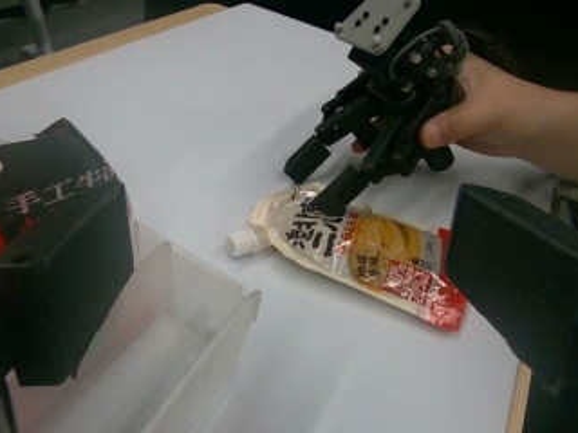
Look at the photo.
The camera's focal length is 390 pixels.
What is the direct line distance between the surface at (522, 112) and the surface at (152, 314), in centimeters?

29.1cm

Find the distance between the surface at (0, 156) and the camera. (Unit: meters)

0.109m

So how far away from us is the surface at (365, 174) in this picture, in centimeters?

28.7cm

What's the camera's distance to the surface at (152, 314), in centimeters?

22.6cm

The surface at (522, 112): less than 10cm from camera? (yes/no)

No

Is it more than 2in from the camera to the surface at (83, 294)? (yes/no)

Yes

